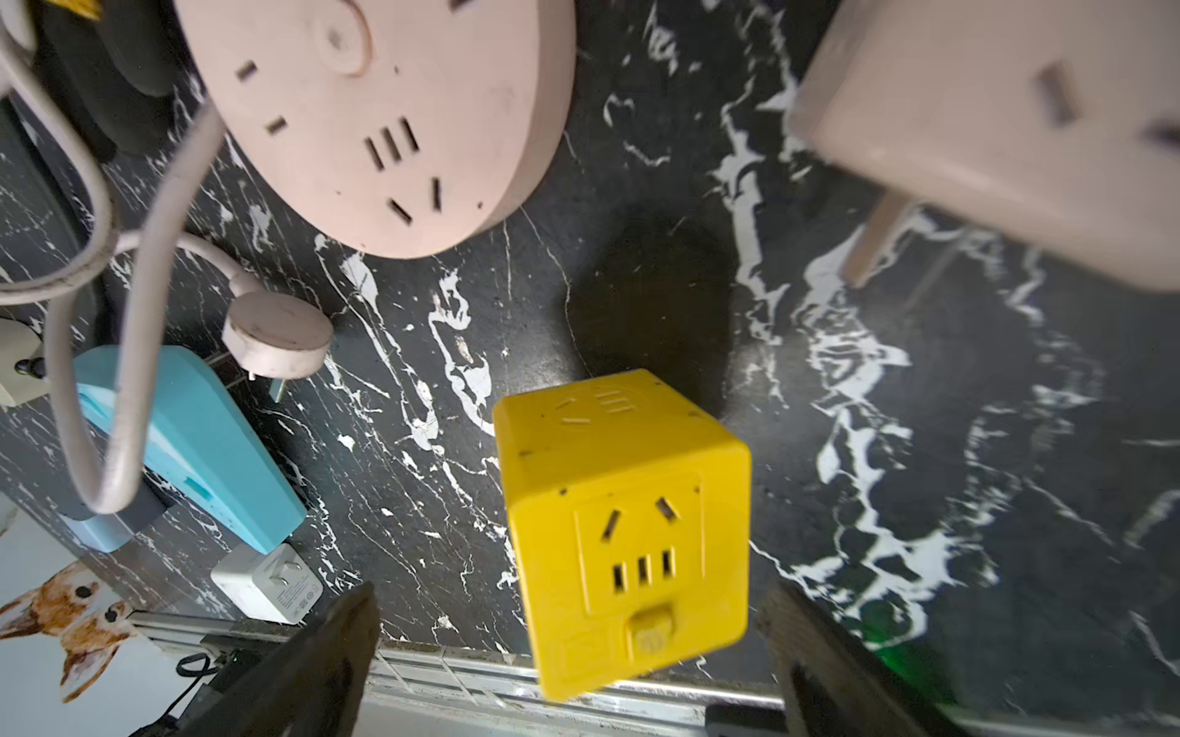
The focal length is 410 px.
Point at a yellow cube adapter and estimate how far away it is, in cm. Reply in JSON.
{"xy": [624, 471], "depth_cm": 9.2}
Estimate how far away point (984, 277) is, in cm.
10.9
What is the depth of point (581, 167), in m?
0.126
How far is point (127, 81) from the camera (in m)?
0.144
